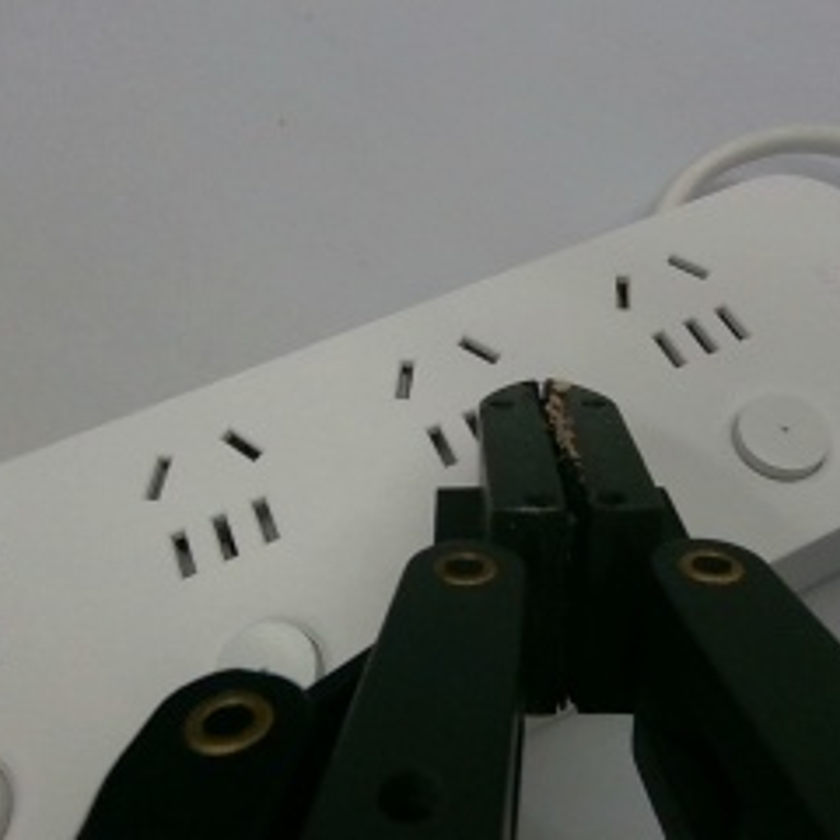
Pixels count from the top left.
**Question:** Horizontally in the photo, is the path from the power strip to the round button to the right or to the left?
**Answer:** right

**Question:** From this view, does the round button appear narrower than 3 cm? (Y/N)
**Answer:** Y

